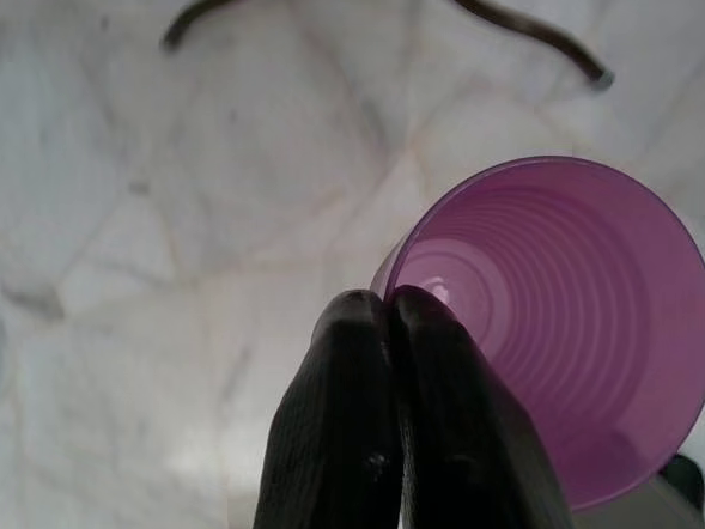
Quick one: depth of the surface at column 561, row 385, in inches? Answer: approx. 5 in
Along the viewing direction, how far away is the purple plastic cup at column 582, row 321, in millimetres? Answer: approx. 139 mm
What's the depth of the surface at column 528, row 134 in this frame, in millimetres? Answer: approx. 678 mm
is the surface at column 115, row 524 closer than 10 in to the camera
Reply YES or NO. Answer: NO
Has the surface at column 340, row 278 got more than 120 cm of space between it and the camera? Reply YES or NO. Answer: NO
